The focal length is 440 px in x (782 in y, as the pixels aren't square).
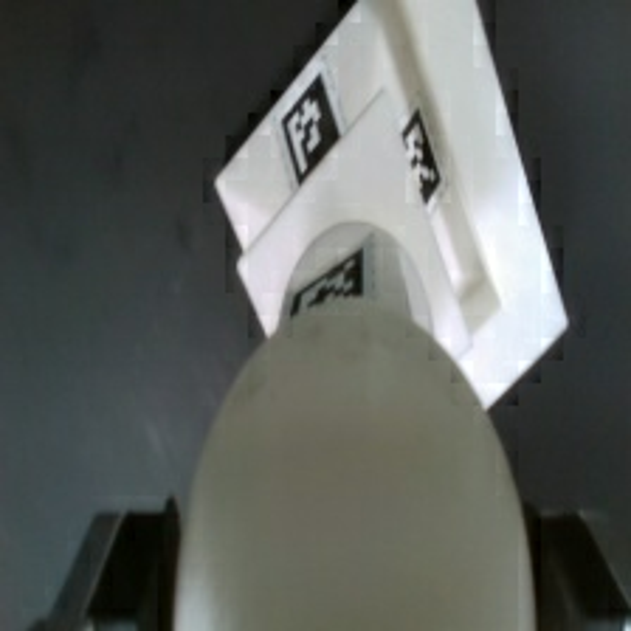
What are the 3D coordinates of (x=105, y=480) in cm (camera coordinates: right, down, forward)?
(-11.3, 5.0, 23.5)

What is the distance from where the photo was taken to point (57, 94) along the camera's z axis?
0.20m

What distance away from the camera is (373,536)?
0.07m

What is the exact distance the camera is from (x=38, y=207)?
0.21 meters

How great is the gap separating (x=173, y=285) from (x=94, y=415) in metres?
0.06

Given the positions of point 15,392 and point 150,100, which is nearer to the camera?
point 150,100

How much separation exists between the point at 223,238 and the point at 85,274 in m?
0.07

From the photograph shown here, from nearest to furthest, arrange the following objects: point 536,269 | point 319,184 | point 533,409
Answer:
point 319,184, point 536,269, point 533,409

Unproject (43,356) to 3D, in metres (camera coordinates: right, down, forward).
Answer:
(-0.137, 0.013, 0.221)

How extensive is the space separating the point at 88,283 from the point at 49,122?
0.143 ft

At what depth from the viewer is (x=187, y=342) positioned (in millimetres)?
218

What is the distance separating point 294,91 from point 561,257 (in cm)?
12.8

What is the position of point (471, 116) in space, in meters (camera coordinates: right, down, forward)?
(0.056, -0.040, 0.164)

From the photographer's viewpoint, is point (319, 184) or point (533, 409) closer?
point (319, 184)

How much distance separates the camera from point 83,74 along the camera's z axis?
0.19 metres

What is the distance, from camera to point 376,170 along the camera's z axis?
13.7 cm

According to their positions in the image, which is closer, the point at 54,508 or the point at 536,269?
the point at 536,269

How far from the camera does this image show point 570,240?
0.20 metres

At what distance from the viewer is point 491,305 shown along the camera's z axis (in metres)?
0.18

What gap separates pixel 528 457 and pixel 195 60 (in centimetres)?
19.1

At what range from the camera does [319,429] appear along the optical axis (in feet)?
0.23

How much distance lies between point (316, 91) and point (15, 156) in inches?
5.48

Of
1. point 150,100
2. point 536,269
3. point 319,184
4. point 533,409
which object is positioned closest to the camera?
point 319,184
